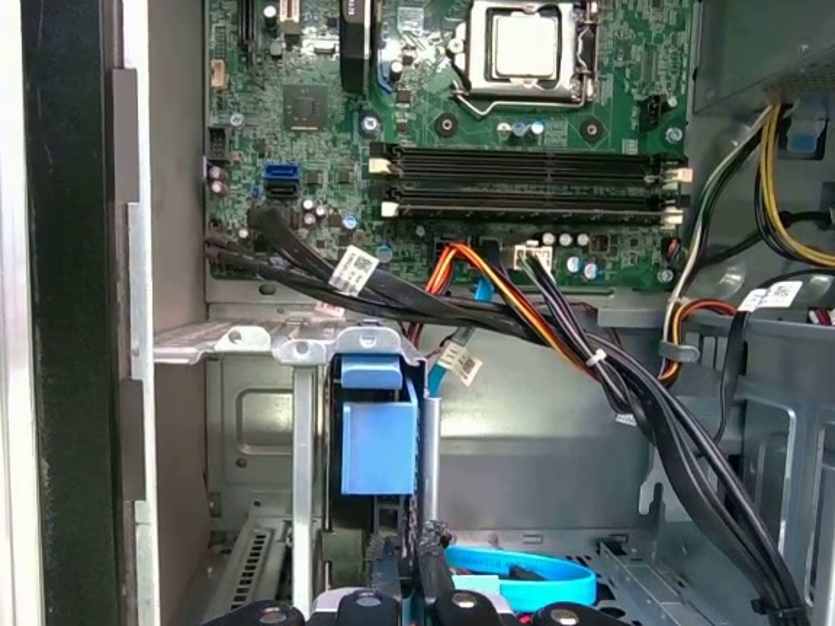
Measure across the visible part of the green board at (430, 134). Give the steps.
True span ~ 22.5 cm
Opposite edges: (225, 134), (667, 134)
Span in pixels = 667 - 225 = 442 px
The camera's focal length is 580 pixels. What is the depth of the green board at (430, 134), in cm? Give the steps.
Distance = focal length * true span / span in pixels = 580 * 22.5 / 442 = 29.5 cm
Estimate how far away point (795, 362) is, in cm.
22.3
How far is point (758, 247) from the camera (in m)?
0.312
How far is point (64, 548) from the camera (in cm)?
14.3
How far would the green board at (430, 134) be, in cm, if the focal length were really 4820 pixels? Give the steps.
Distance = focal length * true span / span in pixels = 4820 * 22.5 / 442 = 245.4 cm
